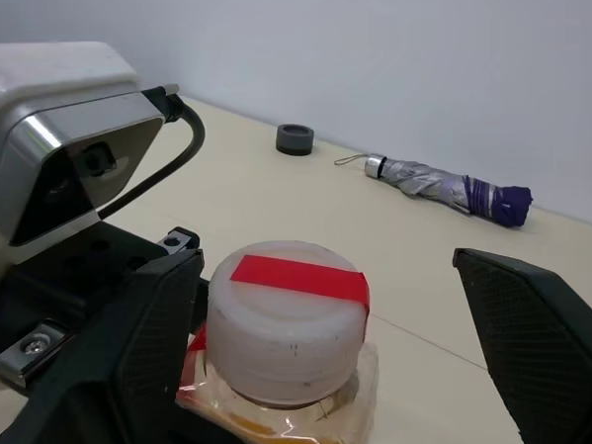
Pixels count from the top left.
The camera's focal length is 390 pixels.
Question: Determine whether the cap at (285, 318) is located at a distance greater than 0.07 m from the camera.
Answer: yes

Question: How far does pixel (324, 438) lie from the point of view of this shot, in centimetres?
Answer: 10.3 cm or so.

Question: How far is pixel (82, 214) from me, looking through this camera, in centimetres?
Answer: Maybe 12.1 cm.

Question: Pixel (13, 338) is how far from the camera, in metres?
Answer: Roughly 0.111 m.

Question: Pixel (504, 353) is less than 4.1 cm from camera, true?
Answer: no

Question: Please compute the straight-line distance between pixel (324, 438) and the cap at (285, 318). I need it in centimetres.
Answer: roughly 3.7 cm

